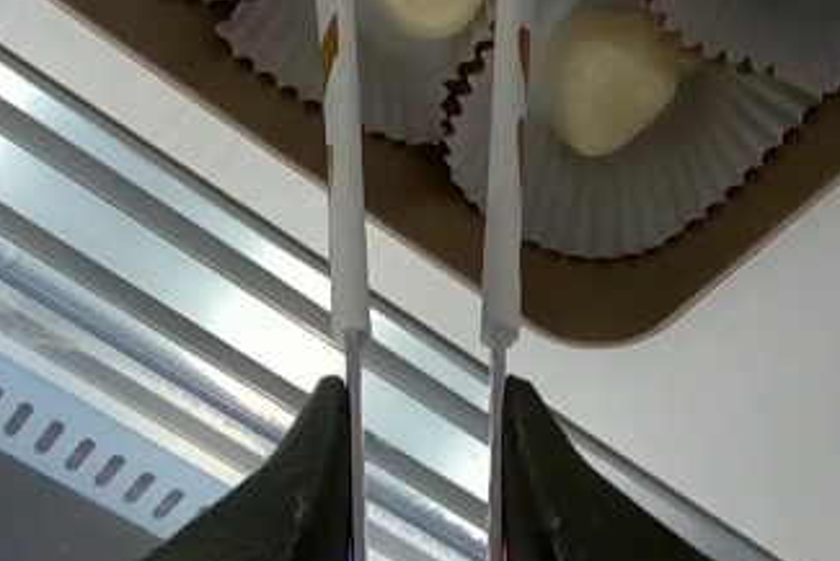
- The brown box seen at x=582, y=301 never gets reached by a sideways scan starting at the image centre if the scan goes which way, left or right?
- left
- Pulling the pleated white paper cup seen at x=828, y=27 to centre it in the picture: is the leading edge its left or right side?
- left
- Which side edge of the image, left or right, would the pleated white paper cup seen at x=828, y=27 reach first if pushed sideways along the shortest route out?
- right
